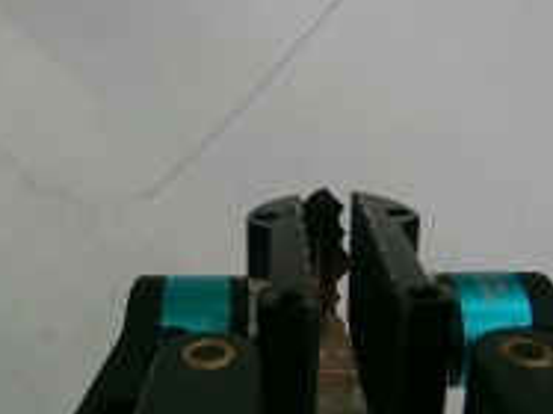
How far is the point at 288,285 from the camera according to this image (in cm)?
8.3

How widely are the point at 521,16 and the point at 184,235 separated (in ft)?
0.45

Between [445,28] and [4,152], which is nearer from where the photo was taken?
[4,152]

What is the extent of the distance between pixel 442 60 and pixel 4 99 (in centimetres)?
14.2

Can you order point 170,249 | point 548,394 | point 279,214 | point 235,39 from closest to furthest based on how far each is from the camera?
point 548,394
point 279,214
point 170,249
point 235,39

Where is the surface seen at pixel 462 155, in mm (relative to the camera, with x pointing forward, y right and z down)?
(204, 58, -16)

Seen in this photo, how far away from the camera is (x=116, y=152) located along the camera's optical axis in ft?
0.66

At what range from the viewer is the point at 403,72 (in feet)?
0.70

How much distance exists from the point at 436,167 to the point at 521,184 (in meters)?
0.03

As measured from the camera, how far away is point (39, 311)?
0.600 feet

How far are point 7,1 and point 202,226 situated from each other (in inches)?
4.07

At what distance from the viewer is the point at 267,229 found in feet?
0.33

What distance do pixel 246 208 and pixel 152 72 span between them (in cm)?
5.6

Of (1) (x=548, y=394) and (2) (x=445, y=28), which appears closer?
(1) (x=548, y=394)

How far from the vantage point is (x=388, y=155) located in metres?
0.20

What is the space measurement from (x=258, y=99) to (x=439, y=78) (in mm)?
59

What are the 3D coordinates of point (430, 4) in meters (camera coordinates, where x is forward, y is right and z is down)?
(0.222, 0.052, -0.069)

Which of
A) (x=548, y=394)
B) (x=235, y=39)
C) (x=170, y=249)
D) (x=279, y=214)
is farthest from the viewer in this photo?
(x=235, y=39)

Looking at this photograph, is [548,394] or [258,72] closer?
[548,394]

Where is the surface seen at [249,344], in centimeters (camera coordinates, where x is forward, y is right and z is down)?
(7.1, -0.3, 1.5)

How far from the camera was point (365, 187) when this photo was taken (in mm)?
200

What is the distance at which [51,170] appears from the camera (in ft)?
0.65

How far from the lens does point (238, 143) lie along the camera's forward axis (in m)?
0.20
